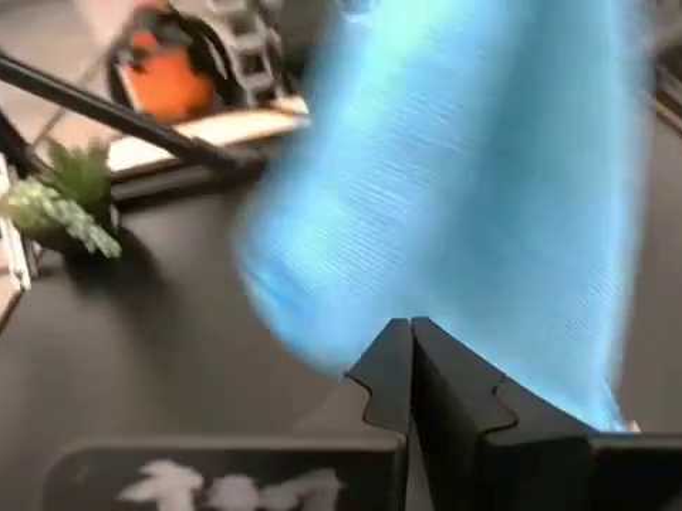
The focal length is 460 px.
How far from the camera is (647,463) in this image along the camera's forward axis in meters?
0.03

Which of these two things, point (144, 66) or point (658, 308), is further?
point (144, 66)

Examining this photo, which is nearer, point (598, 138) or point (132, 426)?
point (598, 138)

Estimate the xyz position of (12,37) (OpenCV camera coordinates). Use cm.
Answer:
(-281.2, -186.8, 404.6)

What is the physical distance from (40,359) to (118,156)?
30.6 centimetres

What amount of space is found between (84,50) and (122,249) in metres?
3.71

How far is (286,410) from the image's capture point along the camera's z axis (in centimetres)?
33.9

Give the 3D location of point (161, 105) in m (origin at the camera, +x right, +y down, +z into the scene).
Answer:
(-0.993, -0.831, 2.588)

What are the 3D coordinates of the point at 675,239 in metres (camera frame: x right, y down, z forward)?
(0.280, -0.014, 0.367)

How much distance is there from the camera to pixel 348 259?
0.13 m

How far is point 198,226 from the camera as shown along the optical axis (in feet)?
1.73

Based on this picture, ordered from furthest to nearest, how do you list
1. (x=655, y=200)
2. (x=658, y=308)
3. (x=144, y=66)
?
(x=144, y=66), (x=655, y=200), (x=658, y=308)

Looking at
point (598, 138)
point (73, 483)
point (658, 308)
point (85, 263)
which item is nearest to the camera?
point (73, 483)

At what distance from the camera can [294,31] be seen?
0.47 m

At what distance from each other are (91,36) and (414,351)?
445.3cm

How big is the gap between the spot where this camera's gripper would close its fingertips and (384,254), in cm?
2.8

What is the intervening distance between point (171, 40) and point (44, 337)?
2.42 m

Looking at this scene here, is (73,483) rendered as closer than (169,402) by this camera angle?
Yes

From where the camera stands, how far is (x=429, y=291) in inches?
5.09

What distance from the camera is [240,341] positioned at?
0.39 metres

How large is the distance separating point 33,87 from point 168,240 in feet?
0.67

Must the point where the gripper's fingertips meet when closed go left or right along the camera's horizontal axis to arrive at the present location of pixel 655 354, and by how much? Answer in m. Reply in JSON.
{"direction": "right", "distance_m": 0.202}

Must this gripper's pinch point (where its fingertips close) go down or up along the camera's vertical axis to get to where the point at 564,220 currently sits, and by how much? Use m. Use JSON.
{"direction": "up", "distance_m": 0.029}

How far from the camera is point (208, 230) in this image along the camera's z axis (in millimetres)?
516

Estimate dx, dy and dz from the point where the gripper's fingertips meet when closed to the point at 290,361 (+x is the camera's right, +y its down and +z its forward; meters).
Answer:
(-0.056, 0.066, 0.260)

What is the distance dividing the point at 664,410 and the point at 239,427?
0.938ft

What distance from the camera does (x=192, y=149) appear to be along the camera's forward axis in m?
0.55
